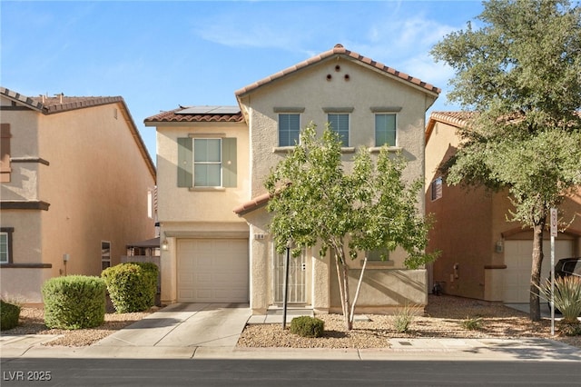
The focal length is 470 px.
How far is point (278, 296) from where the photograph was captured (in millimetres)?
13633

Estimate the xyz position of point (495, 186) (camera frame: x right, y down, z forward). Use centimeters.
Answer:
(587, -20, 1361)

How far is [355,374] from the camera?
26.6ft

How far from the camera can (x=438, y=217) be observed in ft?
67.7

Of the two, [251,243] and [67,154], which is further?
[67,154]

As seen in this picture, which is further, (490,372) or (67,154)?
(67,154)

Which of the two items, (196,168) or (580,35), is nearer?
(580,35)

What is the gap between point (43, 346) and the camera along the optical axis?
987 centimetres

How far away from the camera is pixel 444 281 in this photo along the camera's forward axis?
1952cm

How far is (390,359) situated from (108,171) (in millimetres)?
14901

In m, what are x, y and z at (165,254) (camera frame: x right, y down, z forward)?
(-4.05, 1.99, 15.40)

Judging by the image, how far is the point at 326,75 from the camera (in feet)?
46.1

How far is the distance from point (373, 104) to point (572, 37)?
17.0 ft

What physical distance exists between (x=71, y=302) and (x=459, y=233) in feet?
45.2

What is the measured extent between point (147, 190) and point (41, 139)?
1048 centimetres

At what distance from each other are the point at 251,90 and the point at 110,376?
8.61 m

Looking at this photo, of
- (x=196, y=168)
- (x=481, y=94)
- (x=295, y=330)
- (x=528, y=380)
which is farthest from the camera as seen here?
(x=196, y=168)

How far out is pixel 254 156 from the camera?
13930mm

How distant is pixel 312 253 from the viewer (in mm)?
13406

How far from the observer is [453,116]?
716 inches

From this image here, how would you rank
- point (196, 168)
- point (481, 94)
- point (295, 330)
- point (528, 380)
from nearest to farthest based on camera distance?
point (528, 380) → point (295, 330) → point (481, 94) → point (196, 168)

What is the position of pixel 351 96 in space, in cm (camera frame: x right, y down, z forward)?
(181, -286, 1402)

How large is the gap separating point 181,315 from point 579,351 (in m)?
9.61
